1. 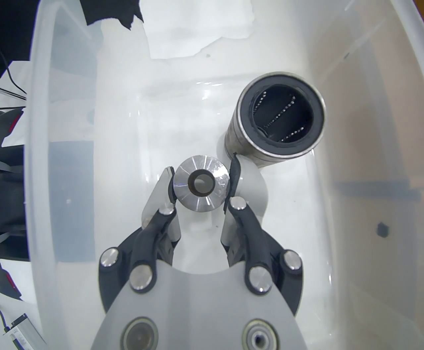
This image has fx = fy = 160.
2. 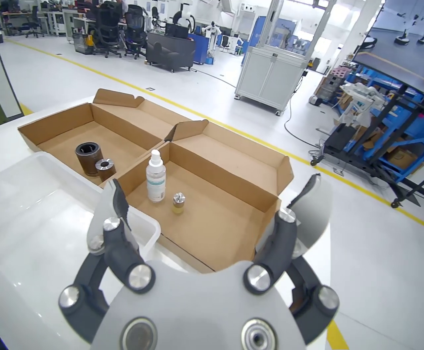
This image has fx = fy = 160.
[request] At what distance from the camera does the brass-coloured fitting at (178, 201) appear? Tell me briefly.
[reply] Depth: 338 mm.
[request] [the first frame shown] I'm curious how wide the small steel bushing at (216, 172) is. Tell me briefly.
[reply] Something like 37 mm.
